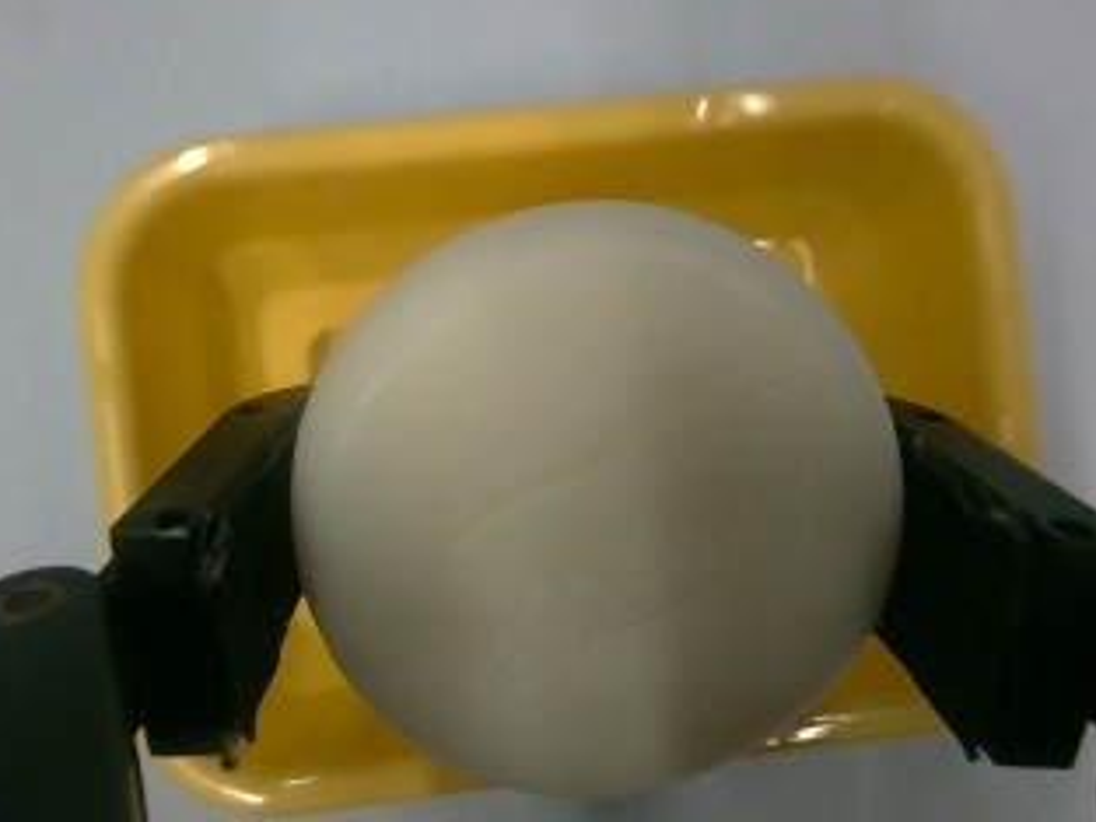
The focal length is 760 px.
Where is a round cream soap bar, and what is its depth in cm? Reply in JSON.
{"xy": [600, 480], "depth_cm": 6.5}
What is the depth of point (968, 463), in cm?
7.5
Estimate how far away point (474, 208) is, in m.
0.116
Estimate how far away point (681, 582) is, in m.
0.067
